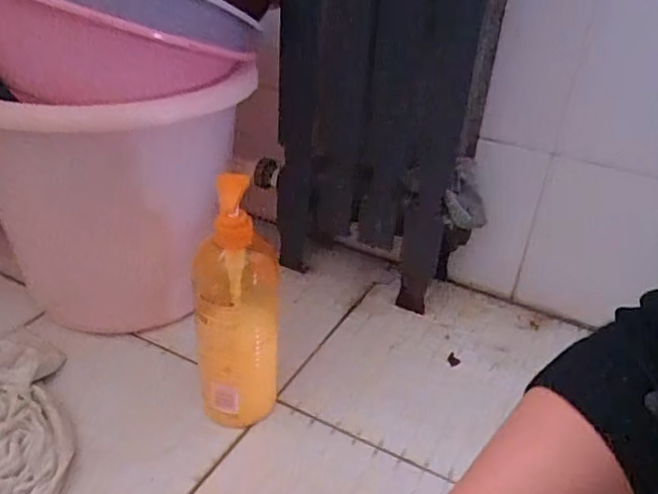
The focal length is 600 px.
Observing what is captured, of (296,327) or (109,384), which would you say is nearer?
(109,384)

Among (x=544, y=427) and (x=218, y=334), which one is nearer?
(x=544, y=427)

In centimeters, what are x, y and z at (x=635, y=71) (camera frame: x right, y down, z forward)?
(36.3, -20.8, 71.3)

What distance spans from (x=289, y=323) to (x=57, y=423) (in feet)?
0.932

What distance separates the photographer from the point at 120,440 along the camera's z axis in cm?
59.6

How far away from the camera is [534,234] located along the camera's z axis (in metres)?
0.754

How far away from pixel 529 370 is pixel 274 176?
1.410 feet

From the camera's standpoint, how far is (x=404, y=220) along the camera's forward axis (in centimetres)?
74.2

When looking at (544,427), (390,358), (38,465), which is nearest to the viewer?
(544,427)

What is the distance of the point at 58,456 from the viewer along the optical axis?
1.816 feet

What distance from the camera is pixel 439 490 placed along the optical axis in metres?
0.568

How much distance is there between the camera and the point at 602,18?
2.068 ft

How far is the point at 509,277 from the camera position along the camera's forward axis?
0.801 metres

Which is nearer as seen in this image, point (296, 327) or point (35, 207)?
point (35, 207)

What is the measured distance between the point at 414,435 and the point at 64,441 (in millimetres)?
344

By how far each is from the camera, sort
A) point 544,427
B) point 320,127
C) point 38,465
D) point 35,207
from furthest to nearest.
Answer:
point 320,127
point 35,207
point 38,465
point 544,427

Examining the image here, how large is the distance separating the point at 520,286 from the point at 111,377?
525mm

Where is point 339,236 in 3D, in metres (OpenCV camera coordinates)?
(0.015, -0.015, 0.872)

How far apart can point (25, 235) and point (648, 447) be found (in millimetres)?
623

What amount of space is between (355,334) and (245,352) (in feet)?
0.693

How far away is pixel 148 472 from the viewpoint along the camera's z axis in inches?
22.46

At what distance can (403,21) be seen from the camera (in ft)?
2.425

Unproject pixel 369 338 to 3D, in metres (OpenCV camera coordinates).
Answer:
(0.050, 0.113, 0.747)
